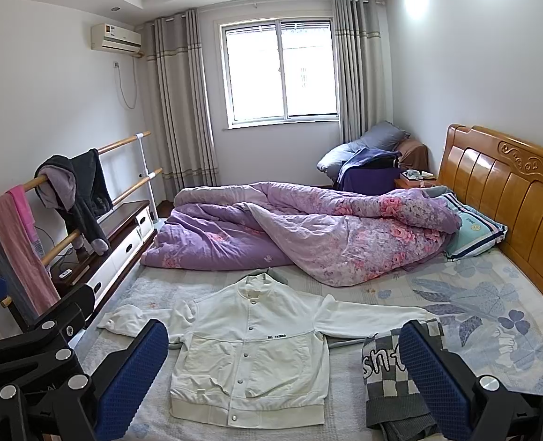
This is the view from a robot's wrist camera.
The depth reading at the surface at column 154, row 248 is 4.9 ft.
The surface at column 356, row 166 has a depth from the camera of 8.6 ft.
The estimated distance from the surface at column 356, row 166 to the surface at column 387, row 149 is 1.5 ft.
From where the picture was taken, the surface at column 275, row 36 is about 10.5 ft away.
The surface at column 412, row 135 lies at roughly 9.4 ft from the camera.
